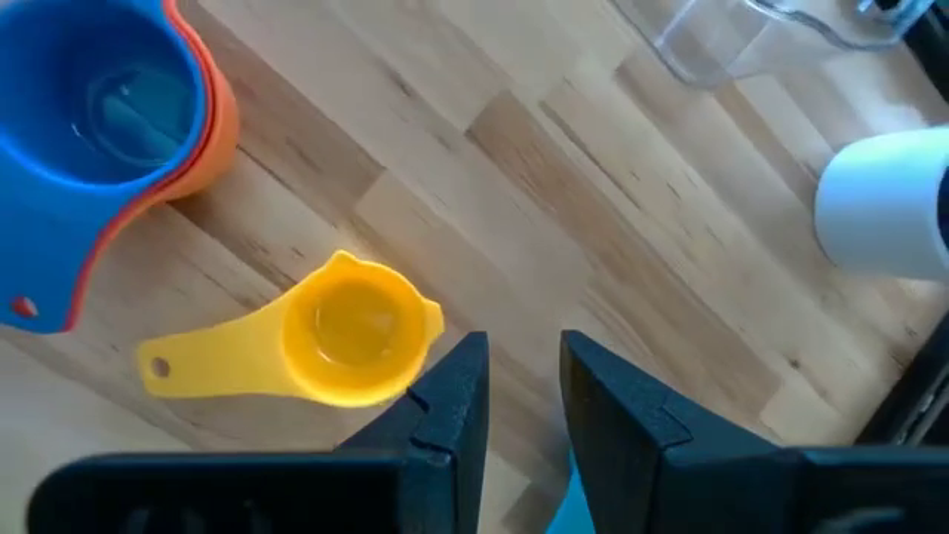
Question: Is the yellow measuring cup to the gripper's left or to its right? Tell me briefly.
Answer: My answer: left.

